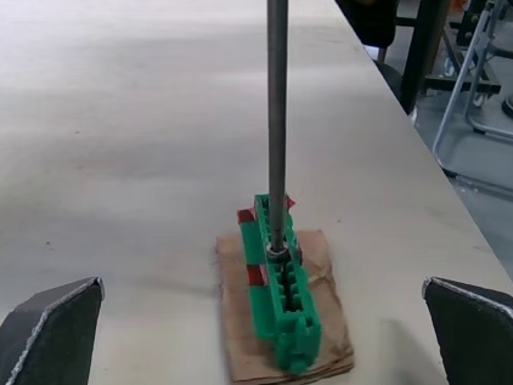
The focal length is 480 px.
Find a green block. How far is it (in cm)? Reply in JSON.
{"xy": [285, 316], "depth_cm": 10.0}
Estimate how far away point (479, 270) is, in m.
0.128
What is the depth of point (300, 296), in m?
0.103
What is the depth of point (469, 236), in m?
0.139
